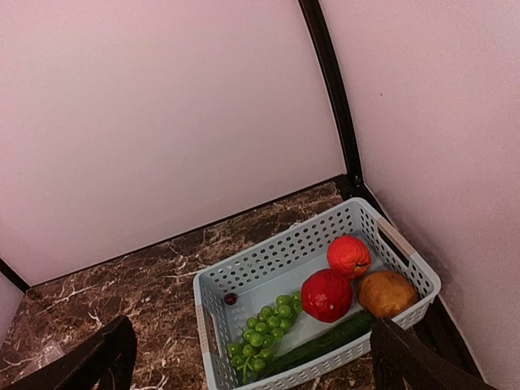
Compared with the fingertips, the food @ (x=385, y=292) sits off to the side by 6 in right.
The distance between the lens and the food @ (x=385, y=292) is 12 in.
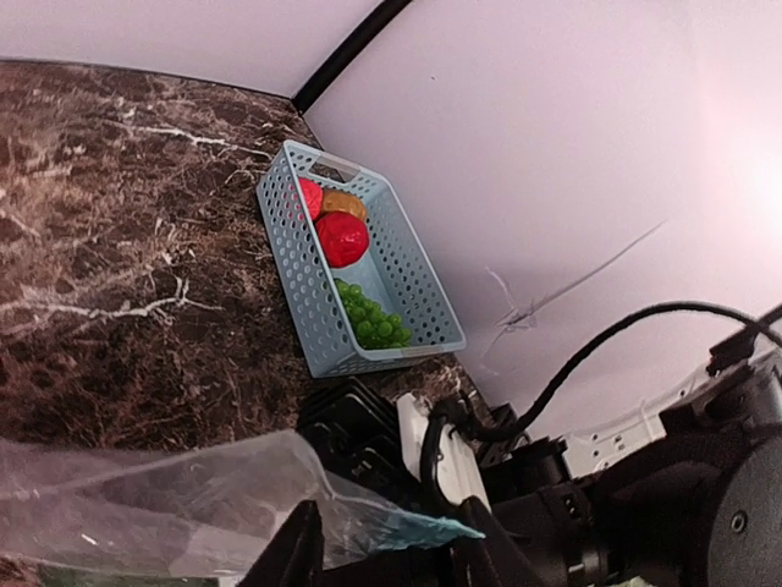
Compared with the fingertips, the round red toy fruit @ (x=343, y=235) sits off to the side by 2 in left.
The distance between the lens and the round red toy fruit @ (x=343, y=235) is 20 in.
